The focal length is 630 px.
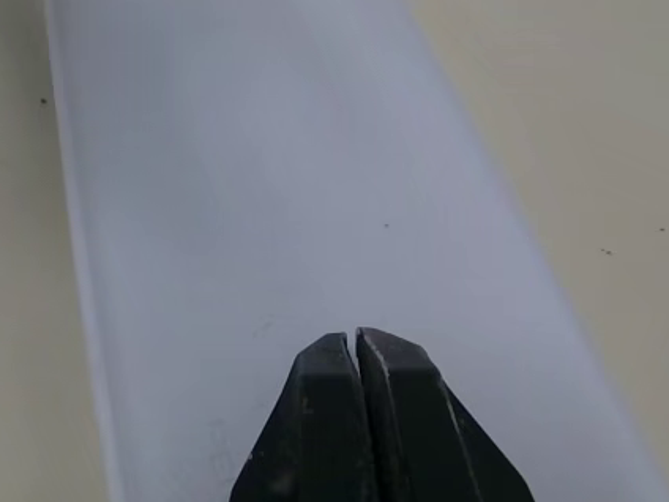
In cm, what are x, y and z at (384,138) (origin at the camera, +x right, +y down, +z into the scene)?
(1.1, -2.7, 15.0)

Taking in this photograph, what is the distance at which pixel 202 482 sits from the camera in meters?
0.094

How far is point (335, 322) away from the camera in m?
0.111

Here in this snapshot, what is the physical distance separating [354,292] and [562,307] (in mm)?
45

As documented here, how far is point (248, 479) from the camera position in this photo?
6.6 centimetres

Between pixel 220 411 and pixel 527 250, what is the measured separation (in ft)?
0.248

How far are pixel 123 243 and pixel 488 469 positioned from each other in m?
0.086

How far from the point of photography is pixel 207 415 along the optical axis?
0.327ft

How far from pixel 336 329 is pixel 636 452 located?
5.8 centimetres

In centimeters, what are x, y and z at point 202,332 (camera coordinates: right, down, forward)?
(-2.4, 1.4, 10.8)

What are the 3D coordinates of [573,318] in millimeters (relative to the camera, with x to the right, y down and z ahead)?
(48, 14, 128)

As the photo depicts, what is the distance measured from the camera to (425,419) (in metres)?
0.068

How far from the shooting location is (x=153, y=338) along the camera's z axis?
0.109 metres

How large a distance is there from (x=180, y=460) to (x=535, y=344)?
6.6 centimetres

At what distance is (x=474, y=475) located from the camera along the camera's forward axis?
6.6 cm

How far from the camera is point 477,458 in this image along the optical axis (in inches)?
2.70

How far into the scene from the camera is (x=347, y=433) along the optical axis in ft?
0.225

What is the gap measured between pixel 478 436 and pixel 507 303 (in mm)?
54
